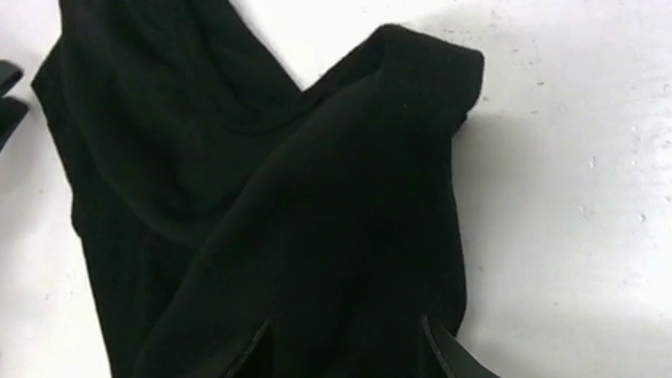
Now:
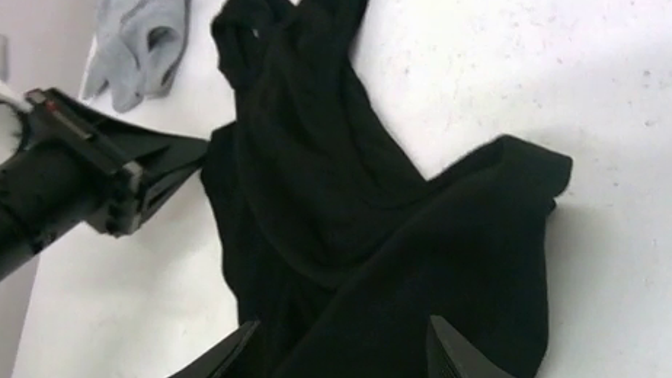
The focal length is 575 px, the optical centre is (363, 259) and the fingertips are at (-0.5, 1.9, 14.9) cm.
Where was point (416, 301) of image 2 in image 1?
[296, 255]
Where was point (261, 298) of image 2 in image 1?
[115, 260]
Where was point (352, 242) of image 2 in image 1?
[213, 182]
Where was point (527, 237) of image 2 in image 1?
[429, 164]
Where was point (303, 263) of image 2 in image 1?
[153, 216]
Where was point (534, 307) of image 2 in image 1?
[446, 253]
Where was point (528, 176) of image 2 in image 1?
[424, 82]
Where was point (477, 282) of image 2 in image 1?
[370, 231]
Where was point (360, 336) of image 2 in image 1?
[231, 308]
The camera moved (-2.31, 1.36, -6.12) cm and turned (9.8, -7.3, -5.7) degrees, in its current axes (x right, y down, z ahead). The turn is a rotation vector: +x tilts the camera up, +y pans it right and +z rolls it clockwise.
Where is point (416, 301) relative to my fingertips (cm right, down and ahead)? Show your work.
In image 1: (296, 255)
Lens distortion: small
Without the rotation = (296, 255) rotated by (-9.8, 7.3, 5.7) degrees = (365, 351)
Shift in x = 365 − 416 = -51 px
Pixels from centre = 365 − 363 = 2 px
Depth = (focal length × move right − pixels from centre × move ahead) ÷ shift = (575 × (-2.31) − 2 × (-6.12)) ÷ (-51) = (-1328.25 − (-12.24)) ÷ (-51) = -1316.01 ÷ (-51) = 25.8 cm
Right of the camera = (x − centre x) × depth ÷ focal length = (416 − 363) × 25.8 ÷ 575 = 2.4 cm
Down from the camera = (y − centre y) × depth ÷ focal length = (301 − 259) × 25.8 ÷ 575 = 1.9 cm
From the fingertips = (right, down, depth) − fingertips = (2.4, 1.9, 25.8) − (-0.5, 1.9, 14.9) = (2.9, 0.0, 10.9) cm
Between the fingers? no
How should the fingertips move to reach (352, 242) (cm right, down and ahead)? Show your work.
In image 1: (213, 182)
Lens distortion: small
Without the rotation = (213, 182) rotated by (-9.8, 7.3, 5.7) degrees = (293, 271)
Shift in x = 293 − 352 = -59 px
Pixels from centre = 293 − 363 = -70 px
Depth = (focal length × move right − pixels from centre × move ahead) ÷ shift = (575 × (-2.31) − (-70) × (-6.12)) ÷ (-59) = (-1328.25 − 428.4) ÷ (-59) = -1756.65 ÷ (-59) = 29.8 cm
Right of the camera = (x − centre x) × depth ÷ focal length = (352 − 363) × 29.8 ÷ 575 = -0.6 cm
Down from the camera = (y − centre y) × depth ÷ focal length = (242 − 259) × 29.8 ÷ 575 = -0.9 cm
From the fingertips = (right, down, depth) − fingertips = (-0.6, -0.9, 29.8) − (-0.5, 1.9, 14.9) = (-0.1, -2.8, 14.9) cm
Between the fingers? no
